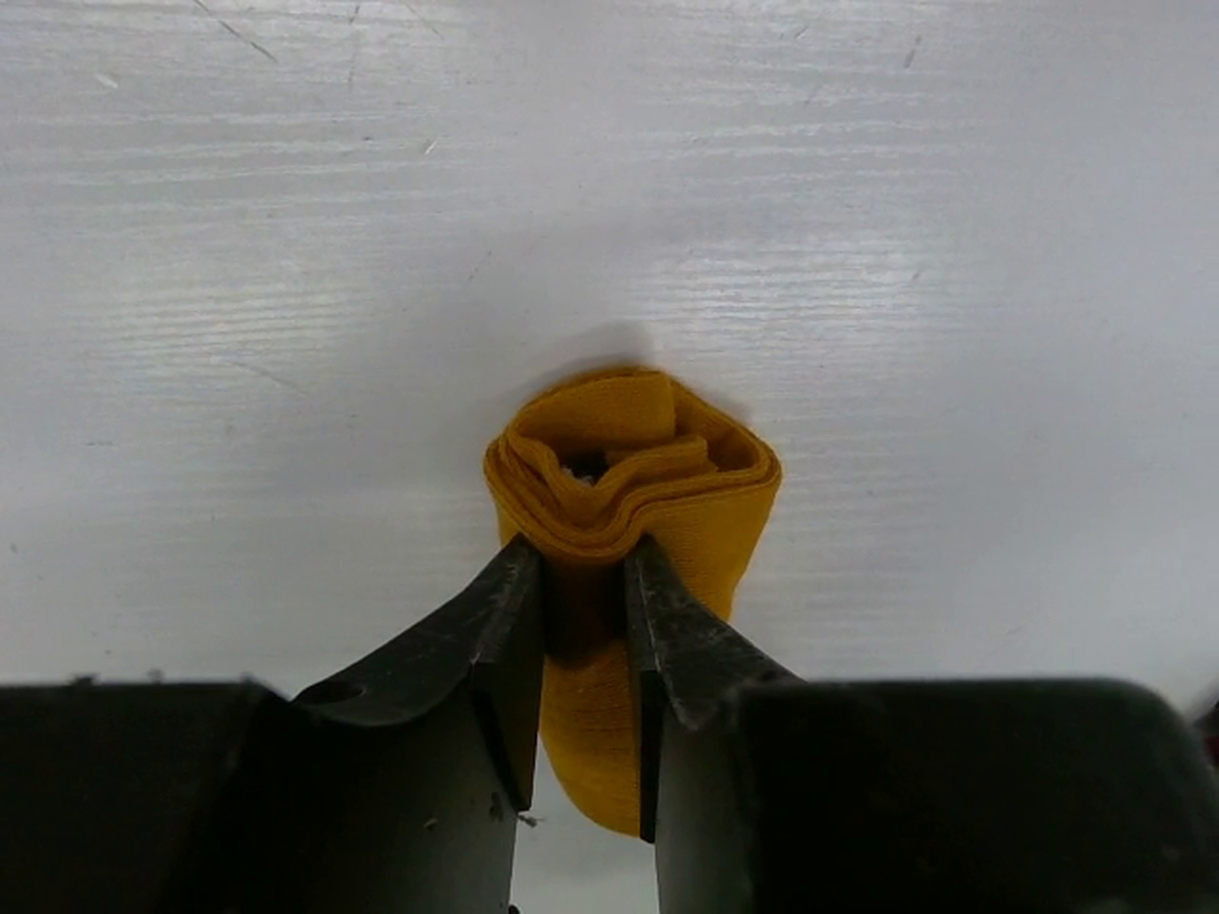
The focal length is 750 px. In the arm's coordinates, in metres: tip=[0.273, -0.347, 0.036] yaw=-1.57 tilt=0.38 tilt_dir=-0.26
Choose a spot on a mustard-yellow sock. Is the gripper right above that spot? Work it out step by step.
Mustard-yellow sock: at (692, 476)
Where the gripper would land: (585, 548)
Gap right in the image ≈ 0.022 m
Gap up in the image ≈ 0.012 m
Image right, in the arm's axes = (cos(yaw), sin(yaw)) = (cos(-1.57), sin(-1.57)) = (0.001, -1.000)
Image up, in the arm's axes = (-sin(yaw), cos(yaw)) = (1.000, 0.001)
Move = gap right × image right + gap up × image up = 0.022 × (0.001, -1.000) + 0.012 × (1.000, 0.001) = (0.012, -0.022) m
New position = tip + move = (0.273, -0.347) + (0.012, -0.022) = (0.285, -0.369) m
Distance to move = √(0.012² + (-0.022)²) = 0.025 m
Lined up (within 0.02 m)? 0.025 ≥ 0.02, so no
